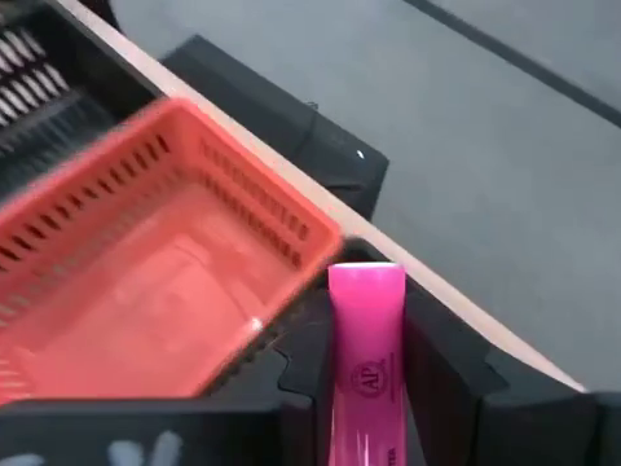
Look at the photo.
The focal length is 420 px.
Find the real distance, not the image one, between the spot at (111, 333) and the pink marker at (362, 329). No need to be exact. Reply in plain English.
~164 mm

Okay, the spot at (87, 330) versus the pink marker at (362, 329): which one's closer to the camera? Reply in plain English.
Going with the pink marker at (362, 329).

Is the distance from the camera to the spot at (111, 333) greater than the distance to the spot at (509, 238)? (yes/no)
no

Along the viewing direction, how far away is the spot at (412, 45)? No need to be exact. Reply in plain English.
It's 1499 mm away.

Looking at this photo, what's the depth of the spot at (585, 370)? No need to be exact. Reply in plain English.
It's roughly 1042 mm from the lens.

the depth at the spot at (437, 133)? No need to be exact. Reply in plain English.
Roughly 1337 mm from the viewpoint.

